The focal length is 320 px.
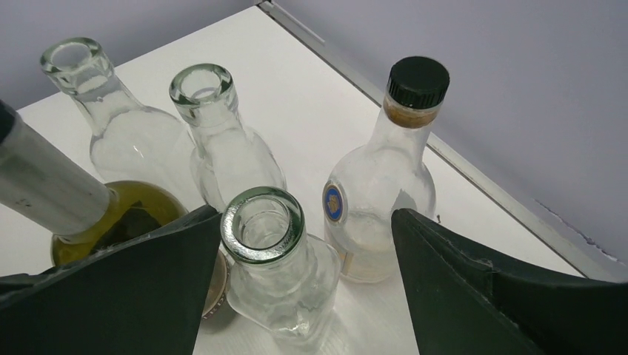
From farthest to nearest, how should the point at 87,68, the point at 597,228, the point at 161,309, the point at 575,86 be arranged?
the point at 597,228 → the point at 575,86 → the point at 87,68 → the point at 161,309

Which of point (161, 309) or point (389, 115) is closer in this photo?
point (161, 309)

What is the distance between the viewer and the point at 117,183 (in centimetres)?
17.7

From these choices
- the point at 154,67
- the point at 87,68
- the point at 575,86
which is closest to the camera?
the point at 87,68

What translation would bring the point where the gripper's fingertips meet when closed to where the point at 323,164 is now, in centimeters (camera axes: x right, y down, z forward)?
(1.9, -3.4, 27.7)

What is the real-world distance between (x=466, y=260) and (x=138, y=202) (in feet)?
0.529

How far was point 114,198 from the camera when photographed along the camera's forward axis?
159 mm

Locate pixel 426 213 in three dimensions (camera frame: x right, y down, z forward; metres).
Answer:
(0.085, 0.027, 0.235)

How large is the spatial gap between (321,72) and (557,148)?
0.338 m

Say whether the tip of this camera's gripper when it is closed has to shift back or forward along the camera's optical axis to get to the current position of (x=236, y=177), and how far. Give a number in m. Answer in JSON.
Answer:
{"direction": "forward", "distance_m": 0.036}

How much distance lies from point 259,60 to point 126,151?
1.262 ft

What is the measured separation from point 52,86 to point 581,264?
81.1 cm

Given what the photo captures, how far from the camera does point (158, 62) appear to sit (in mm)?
542

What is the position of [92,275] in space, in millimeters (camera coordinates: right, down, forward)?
(-46, 21, 67)

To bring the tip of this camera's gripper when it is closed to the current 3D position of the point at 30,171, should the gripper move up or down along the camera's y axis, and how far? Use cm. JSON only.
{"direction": "up", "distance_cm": 2.0}

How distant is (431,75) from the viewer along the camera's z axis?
0.492 feet

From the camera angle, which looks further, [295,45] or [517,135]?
[295,45]

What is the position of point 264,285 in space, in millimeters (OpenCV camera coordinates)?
(-19, 44, 128)

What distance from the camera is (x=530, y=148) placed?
35.7cm

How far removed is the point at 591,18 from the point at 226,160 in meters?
0.304

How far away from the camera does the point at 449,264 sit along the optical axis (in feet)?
0.291

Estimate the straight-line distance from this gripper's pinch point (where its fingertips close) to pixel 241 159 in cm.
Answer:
5.5

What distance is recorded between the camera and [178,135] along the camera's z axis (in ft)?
0.754

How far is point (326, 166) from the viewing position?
42.5 centimetres

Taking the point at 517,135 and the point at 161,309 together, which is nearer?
the point at 161,309

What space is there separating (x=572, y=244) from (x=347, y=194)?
12.41 inches

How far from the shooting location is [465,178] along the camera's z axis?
0.413 metres
